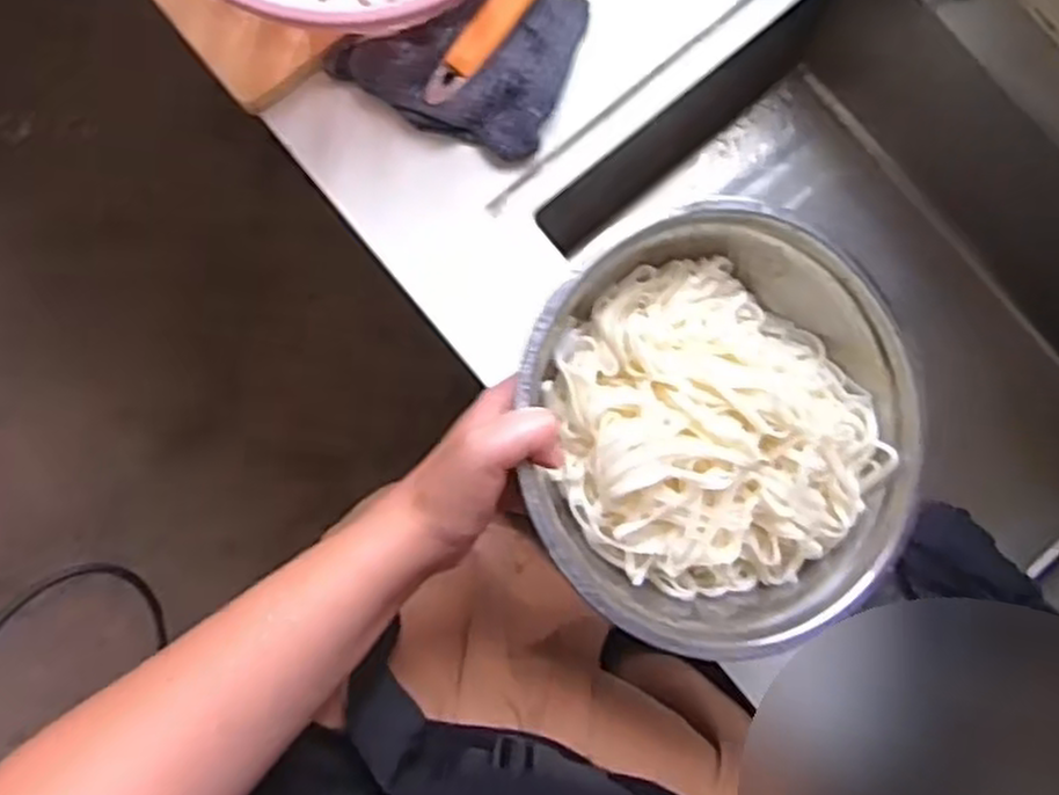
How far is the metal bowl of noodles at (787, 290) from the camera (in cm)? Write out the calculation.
Endpoints: (727, 200), (727, 669)
Physical size ≈ 24.0 cm
Size in the image = 669 - 200 = 469 px
Focal length ≈ 880 px
Depth = focal length * physical size / size in the image = 880 * 24.0 / 469 = 45.0 cm
